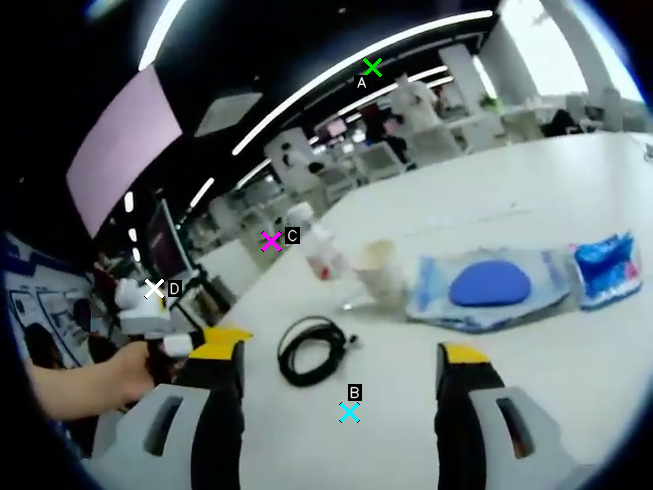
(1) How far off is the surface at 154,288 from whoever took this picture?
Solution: Estimated at 0.20 m.
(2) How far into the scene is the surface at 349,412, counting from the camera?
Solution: Depth: 0.18 m.
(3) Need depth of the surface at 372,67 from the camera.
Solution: Approximately 3.48 m.
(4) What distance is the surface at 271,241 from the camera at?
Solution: Roughly 3.35 m from the viewpoint.
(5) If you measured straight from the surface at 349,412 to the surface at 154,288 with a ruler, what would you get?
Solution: Looks like 0.28 m.
